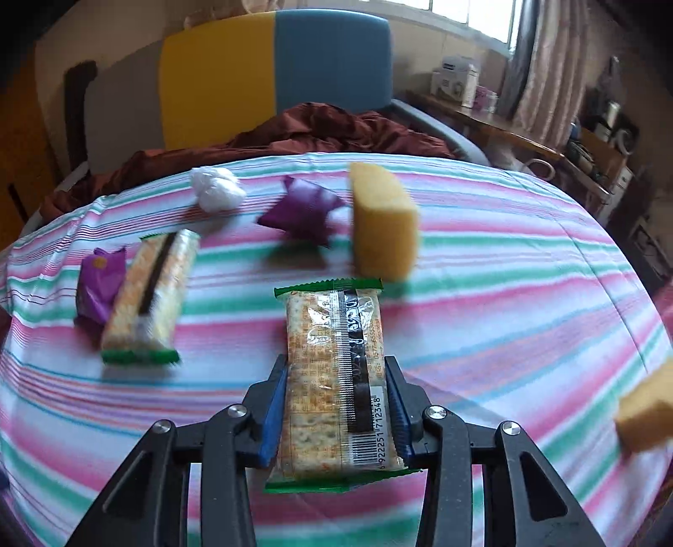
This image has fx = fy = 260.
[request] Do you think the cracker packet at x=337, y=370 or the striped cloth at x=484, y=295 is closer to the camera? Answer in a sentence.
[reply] That's the cracker packet.
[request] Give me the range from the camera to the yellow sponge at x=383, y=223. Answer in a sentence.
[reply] Its depth is about 5.4 in.
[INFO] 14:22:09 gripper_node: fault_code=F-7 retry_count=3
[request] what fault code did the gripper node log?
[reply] The gripper node logged fault code F-7.
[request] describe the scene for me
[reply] A gripper is at a packet of crackers over a surface covered in a striped cloth, with another packet, purple crumpled items, a white crumpled item and yellow sponge-like blocks around it. Behind it are a maroon cloth and a grey, yellow and blue backrest, with a window, a curtain and a cluttered desk at the back right.
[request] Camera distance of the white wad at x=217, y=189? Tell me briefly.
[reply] About 7.6 in from the camera.
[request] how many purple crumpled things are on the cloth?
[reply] There are two purple crumpled things on the cloth.
